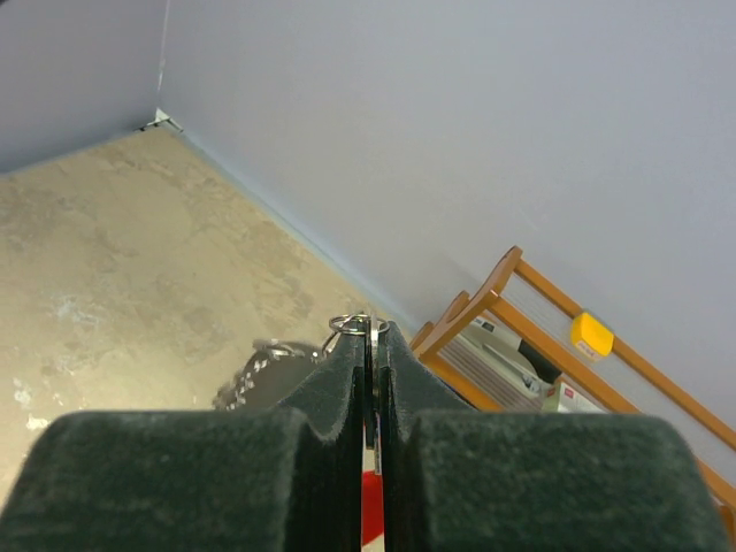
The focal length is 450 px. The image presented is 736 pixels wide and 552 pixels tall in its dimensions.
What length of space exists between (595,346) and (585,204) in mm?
198

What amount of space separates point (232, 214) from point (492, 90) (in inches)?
18.32

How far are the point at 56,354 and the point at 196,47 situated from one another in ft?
1.726

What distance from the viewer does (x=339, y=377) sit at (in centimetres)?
9.5

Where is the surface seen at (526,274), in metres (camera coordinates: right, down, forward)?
(0.176, -0.009, 0.526)

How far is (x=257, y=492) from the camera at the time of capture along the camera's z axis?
30 millimetres

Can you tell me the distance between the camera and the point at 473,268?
27.80 inches

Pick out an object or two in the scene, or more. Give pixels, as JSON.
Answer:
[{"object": "small wire ring", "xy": [352, 324]}]

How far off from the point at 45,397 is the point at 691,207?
77.1cm

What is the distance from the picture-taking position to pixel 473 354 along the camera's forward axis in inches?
24.14

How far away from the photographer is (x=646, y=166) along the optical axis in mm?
520

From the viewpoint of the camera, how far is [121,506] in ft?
0.098

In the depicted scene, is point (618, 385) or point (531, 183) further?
point (531, 183)

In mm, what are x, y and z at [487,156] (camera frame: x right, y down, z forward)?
(150, -168, 607)

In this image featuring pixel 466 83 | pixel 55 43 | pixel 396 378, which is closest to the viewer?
pixel 396 378

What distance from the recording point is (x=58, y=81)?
653 mm

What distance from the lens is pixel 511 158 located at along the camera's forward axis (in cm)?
59.2

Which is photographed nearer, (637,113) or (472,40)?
(637,113)
